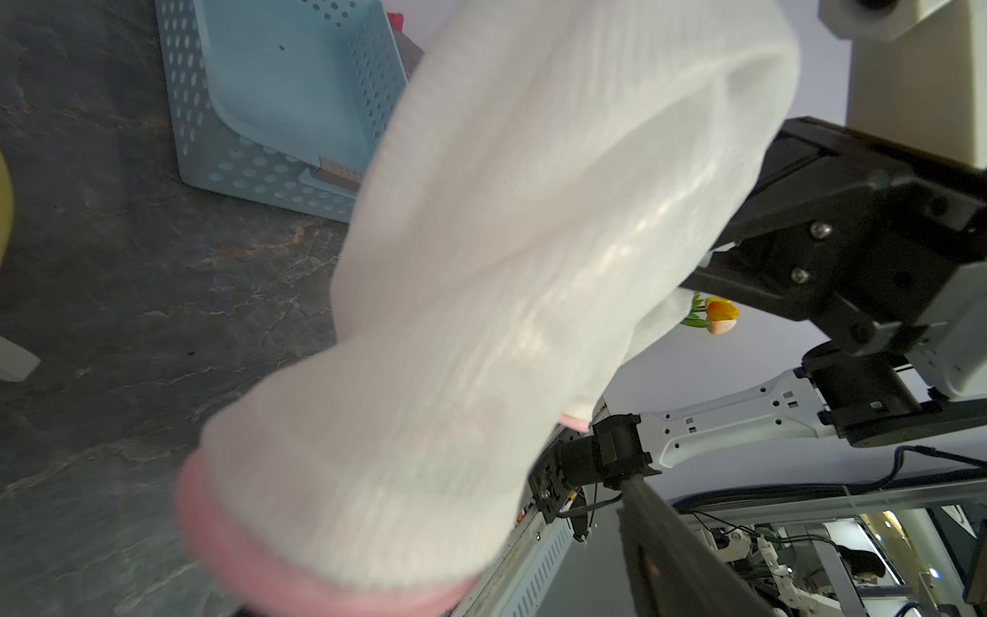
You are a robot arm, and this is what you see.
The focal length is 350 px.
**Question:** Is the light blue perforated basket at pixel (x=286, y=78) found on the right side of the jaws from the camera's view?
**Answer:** no

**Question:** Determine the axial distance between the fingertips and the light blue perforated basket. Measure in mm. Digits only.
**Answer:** 364

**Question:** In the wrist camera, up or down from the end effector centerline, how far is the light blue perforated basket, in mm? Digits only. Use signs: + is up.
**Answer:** 122

